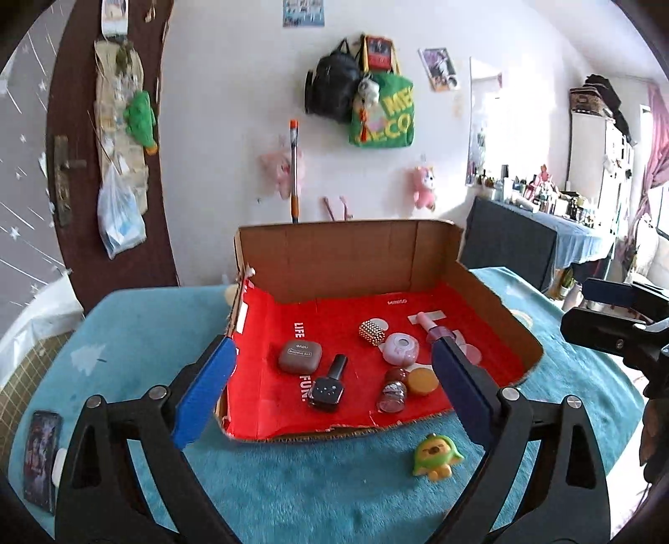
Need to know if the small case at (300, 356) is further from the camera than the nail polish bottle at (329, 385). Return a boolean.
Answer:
True
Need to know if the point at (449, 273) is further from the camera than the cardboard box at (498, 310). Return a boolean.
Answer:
True
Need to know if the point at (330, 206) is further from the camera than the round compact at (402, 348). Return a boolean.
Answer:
True
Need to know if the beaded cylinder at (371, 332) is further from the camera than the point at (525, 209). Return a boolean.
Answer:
False
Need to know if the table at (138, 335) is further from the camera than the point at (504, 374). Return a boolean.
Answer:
True
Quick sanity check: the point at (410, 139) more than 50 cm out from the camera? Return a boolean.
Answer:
True
